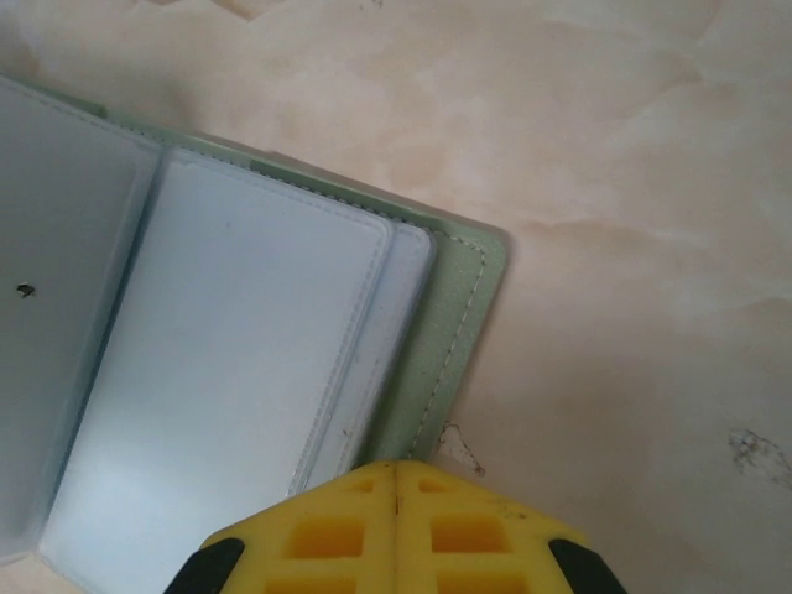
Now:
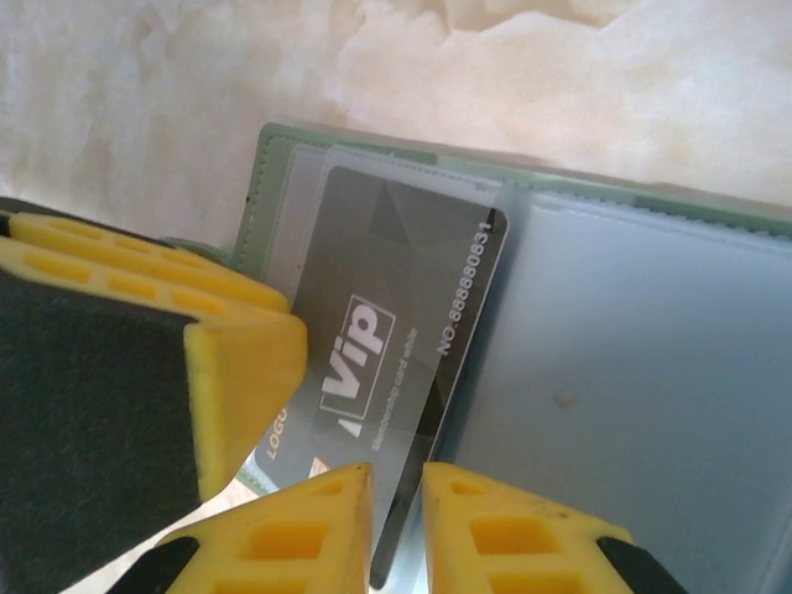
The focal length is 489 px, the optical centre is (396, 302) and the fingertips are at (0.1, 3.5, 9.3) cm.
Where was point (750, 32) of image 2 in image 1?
[343, 43]
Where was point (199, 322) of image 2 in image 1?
out of view
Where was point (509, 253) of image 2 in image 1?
[144, 201]
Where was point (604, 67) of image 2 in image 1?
[248, 52]
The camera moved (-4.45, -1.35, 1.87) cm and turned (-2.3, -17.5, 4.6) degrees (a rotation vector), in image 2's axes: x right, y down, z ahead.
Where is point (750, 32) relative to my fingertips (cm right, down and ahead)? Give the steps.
In image 1: (343, 43)
Lens distortion: small
Without the rotation = (343, 43) rotated by (2.3, 17.5, -4.6) degrees = (472, 14)
Shift in x = 472 − 750 = -278 px
Pixels from centre = 472 − 396 = 76 px
Depth = (focal length × move right − pixels from centre × move ahead) ÷ shift = (489 × (-4.45) − 76 × 1.87) ÷ (-278) = (-2176.05 − 142.12) ÷ (-278) = -2318.17 ÷ (-278) = 8.3 cm
Right of the camera = (x − centre x) × depth ÷ focal length = (750 − 396) × 8.3 ÷ 489 = 6.0 cm
Down from the camera = (y − centre y) × depth ÷ focal length = (32 − 302) × 8.3 ÷ 489 = -4.6 cm
From the fingertips = (right, down, depth) − fingertips = (6.0, -4.6, 8.3) − (0.1, 3.5, 9.3) = (5.9, -8.1, -1.0) cm
If I closed now, would that point be between the fingertips? no
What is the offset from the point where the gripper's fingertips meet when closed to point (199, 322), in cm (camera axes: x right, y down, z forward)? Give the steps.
In image 1: out of view, so can't triangulate
Estimated depth ≈ 8.3 cm
Right of the camera = (x − centre x) × depth ÷ focal length = (199 − 396) × 8.3 ÷ 489 = -3.3 cm
Down from the camera = (y − centre y) × depth ÷ focal length = (322 − 302) × 8.3 ÷ 489 = 0.3 cm
From the fingertips = (right, down, depth) − fingertips = (-3.3, 0.3, 8.3) − (0.1, 3.5, 9.3) = (-3.4, -3.2, -1.0) cm
If I closed now, would that point be between the fingertips? no
